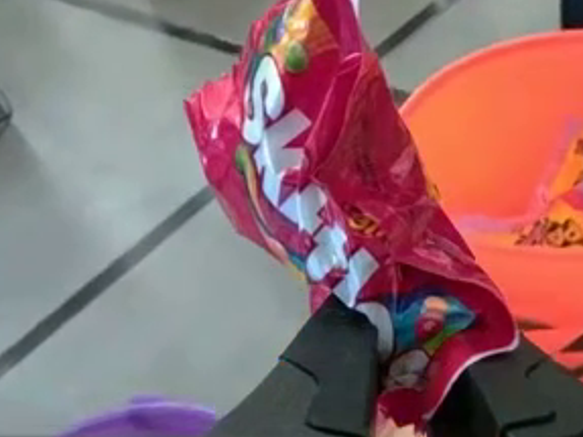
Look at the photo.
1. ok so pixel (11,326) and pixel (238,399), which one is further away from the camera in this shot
Pixel (11,326).
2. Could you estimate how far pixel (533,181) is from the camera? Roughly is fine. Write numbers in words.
One foot.
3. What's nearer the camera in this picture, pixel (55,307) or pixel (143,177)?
Pixel (55,307).
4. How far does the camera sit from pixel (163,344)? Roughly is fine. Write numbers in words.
Five feet.
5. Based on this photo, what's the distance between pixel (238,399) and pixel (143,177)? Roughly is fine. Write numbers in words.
Three feet.
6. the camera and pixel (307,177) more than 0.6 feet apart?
No.
